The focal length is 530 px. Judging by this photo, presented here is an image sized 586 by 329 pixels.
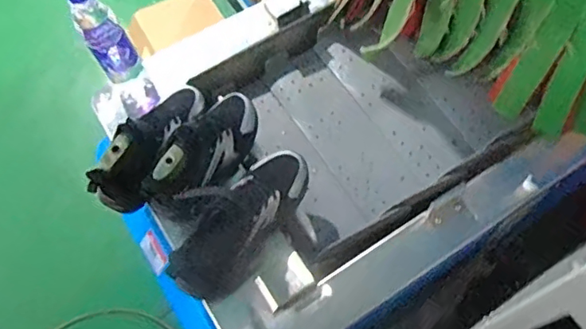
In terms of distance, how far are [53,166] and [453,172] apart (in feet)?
4.95

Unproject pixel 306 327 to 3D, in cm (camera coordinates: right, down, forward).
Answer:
(2.2, 25.0, 80.3)

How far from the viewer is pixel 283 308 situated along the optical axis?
0.80 metres

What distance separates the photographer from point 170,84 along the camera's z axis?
3.322 feet

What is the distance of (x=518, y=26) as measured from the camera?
0.86 meters

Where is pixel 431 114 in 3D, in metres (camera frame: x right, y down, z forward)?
(0.265, -0.096, 0.998)

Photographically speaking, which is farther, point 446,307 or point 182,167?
point 446,307

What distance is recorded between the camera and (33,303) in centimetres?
184.2

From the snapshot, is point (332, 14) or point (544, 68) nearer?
point (544, 68)

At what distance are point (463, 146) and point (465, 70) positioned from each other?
0.462 feet

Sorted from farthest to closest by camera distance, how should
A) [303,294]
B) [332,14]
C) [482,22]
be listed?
[332,14], [482,22], [303,294]

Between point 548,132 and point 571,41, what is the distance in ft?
0.53

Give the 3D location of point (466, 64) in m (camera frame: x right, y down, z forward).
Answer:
(0.319, -0.183, 0.957)

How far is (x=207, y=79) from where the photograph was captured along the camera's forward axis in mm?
1048

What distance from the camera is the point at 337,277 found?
2.717 feet

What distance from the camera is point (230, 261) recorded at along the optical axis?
812 millimetres

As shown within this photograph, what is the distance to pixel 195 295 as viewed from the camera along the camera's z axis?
820 millimetres

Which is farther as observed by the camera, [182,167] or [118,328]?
[118,328]

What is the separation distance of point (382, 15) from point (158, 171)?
19.71 inches

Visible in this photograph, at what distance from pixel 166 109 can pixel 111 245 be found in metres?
1.17

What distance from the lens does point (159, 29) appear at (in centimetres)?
183.1

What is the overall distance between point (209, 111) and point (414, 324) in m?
0.76

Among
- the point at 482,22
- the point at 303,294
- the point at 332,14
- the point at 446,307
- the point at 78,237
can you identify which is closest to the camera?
the point at 303,294
